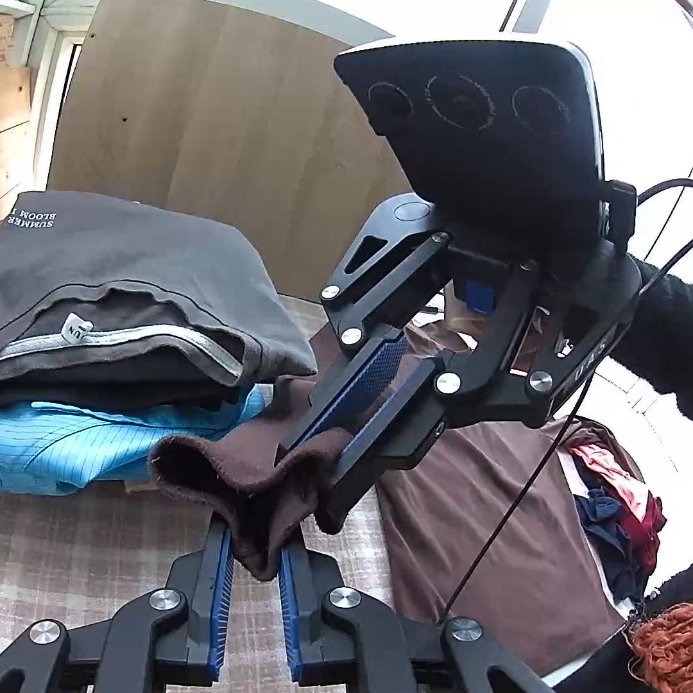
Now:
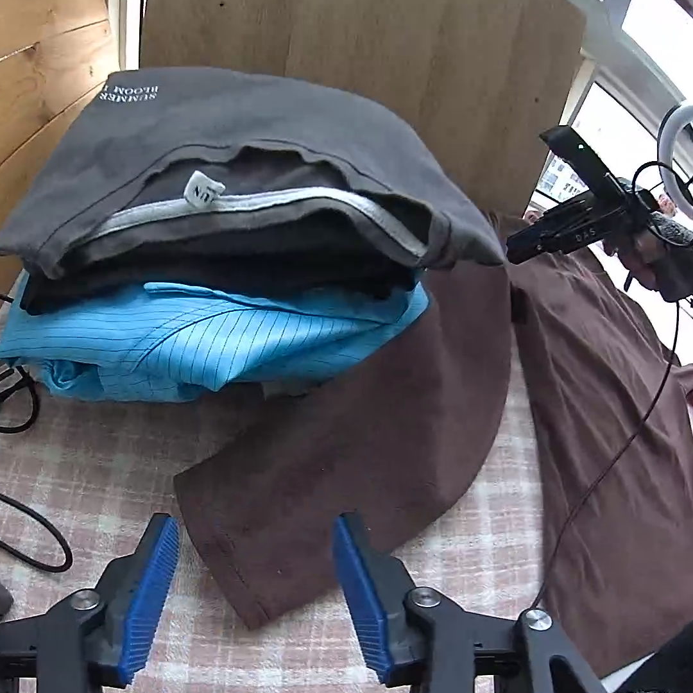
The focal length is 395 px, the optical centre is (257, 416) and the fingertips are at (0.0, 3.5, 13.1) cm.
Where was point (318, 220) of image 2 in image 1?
[161, 353]
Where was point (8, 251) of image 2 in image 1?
out of view
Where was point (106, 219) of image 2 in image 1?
[5, 346]
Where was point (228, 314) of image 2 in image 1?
[92, 429]
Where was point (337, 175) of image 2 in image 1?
[180, 313]
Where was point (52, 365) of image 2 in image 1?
out of view
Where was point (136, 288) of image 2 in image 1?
[26, 405]
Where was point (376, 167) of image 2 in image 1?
[215, 300]
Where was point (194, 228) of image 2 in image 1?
[69, 359]
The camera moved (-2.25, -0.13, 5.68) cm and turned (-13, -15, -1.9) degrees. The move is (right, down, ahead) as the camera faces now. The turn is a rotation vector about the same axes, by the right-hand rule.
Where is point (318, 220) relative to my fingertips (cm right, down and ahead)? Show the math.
Match in image 1: (161, 353)
Lens distortion: too large to triangulate
Depth ≈ 15.5 cm
Right of the camera ≈ 2.7 cm
Down from the camera ≈ -8.5 cm
From the fingertips = (right, down, depth) − fingertips = (2.7, -8.5, 15.5) − (0.0, 3.5, 13.1) = (2.7, -12.0, 2.4) cm
Between the fingers? no
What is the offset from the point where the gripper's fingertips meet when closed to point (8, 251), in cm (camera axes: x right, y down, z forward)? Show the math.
Match in image 1: out of view, so can't triangulate
Depth ≈ 13.6 cm
Right of the camera ≈ -10.9 cm
Down from the camera ≈ -7.2 cm
From the fingertips = (right, down, depth) − fingertips = (-10.9, -7.2, 13.6) − (0.0, 3.5, 13.1) = (-10.9, -10.7, 0.5) cm
Between the fingers? no
